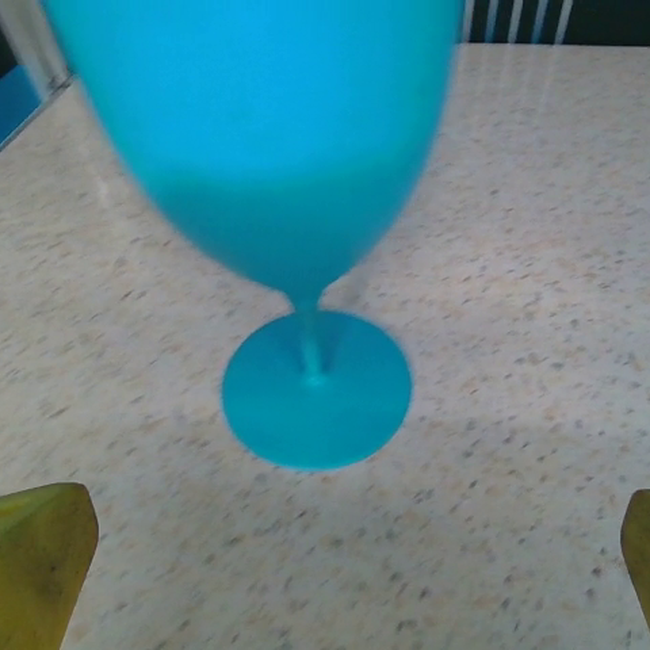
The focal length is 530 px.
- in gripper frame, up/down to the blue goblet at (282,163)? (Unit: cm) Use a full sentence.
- Measured in the wrist cam image, the blue goblet at (282,163)'s vertical distance from the end effector's aim line is 6 centimetres up.
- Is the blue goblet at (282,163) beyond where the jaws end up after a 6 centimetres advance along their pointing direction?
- Nope
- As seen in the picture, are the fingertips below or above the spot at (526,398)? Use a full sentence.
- The fingertips appear below the spot at (526,398) in the picture.
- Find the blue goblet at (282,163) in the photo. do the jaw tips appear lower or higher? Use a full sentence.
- The jaw tips are lower in the photo.
